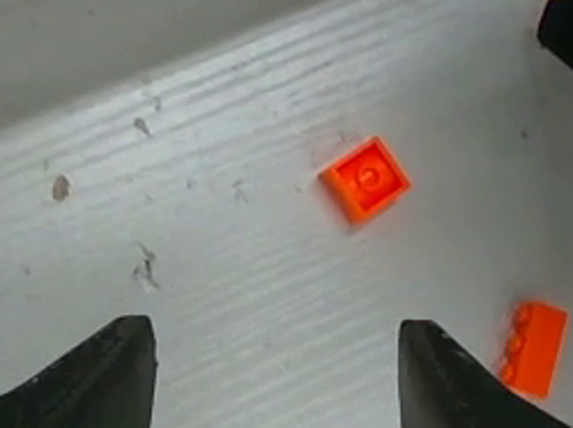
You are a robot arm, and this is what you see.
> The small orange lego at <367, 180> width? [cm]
I'd say 1.9 cm.
